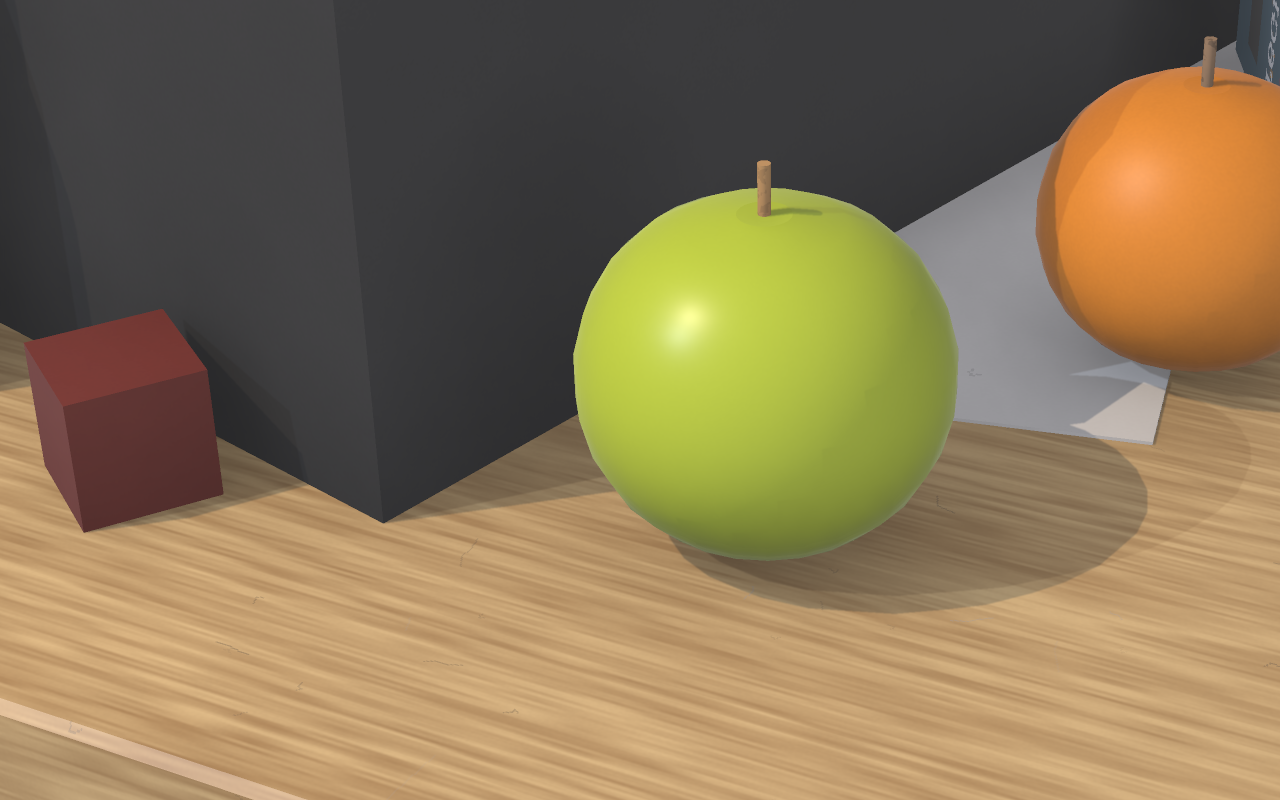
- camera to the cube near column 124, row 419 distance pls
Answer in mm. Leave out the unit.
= 503
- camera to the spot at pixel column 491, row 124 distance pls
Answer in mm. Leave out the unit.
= 496
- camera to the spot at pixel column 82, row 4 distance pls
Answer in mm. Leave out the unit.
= 512
